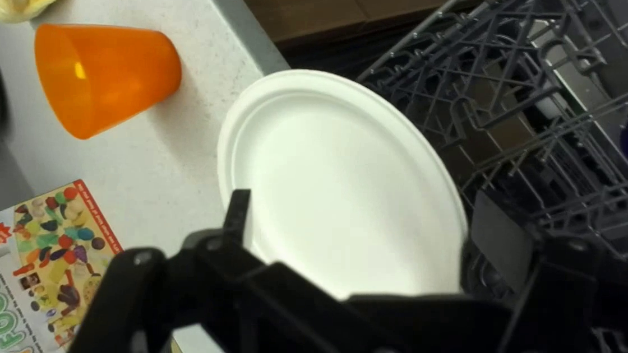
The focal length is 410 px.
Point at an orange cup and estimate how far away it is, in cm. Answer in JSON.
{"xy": [110, 78], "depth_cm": 26.5}
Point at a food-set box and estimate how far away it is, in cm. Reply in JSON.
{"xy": [48, 263], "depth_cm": 47.7}
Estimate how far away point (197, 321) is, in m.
0.117
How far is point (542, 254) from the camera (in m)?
0.107
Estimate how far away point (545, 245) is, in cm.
11.4
